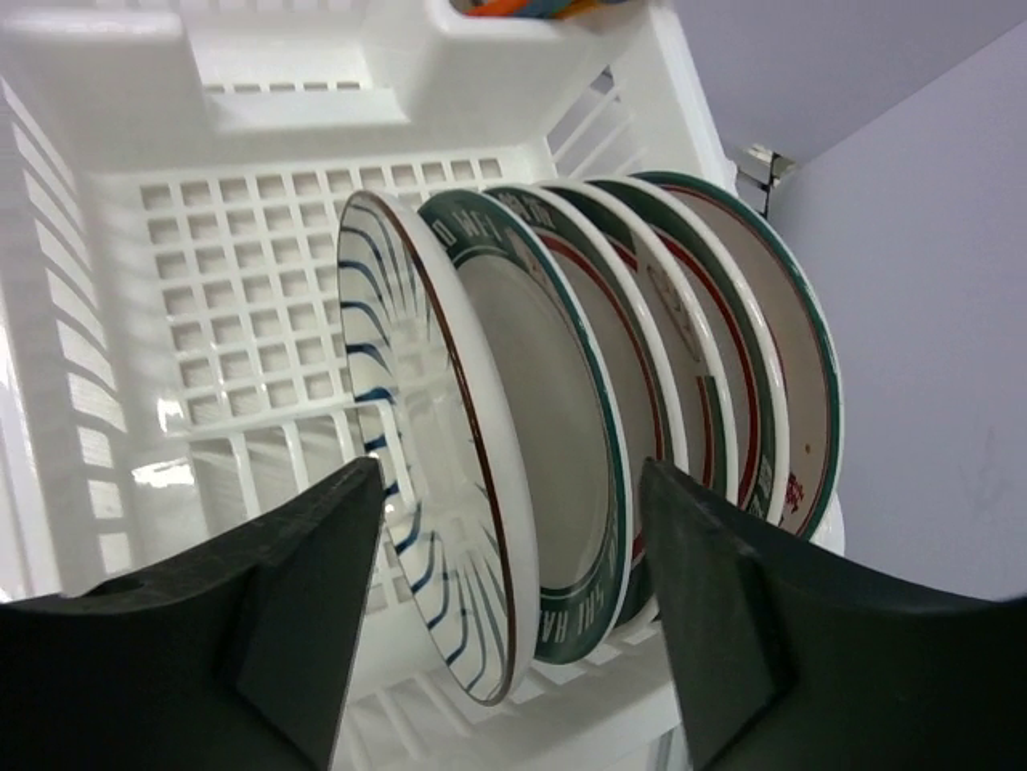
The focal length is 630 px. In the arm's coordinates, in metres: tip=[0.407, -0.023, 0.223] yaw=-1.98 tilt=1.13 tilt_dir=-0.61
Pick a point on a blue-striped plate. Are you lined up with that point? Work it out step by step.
Blue-striped plate: pixel (422, 482)
Spot straight below the gripper: (483, 477)
Offset right in the image ≈ 0.019 m (measured parallel to the ground, though from here the point appears left of the landing spot)
Offset up in the image ≈ 0.011 m
Image right, in the arm's axes = (cos(yaw), sin(yaw)) = (cos(-1.98), sin(-1.98)) = (-0.398, -0.917)
Image up, in the arm's axes = (-sin(yaw), cos(yaw)) = (0.917, -0.398)
Move = offset right × image right + offset up × image up = 0.019 × (-0.398, -0.917) + 0.011 × (0.917, -0.398) = (0.003, -0.022) m
Target = tip + move = (0.407, -0.023) + (0.003, -0.022) = (0.410, -0.045) m
Length of the move = √(0.003² + (-0.022)²) = 0.022 m
Lined up (within 0.02 m)? 0.022 ≥ 0.02, so no
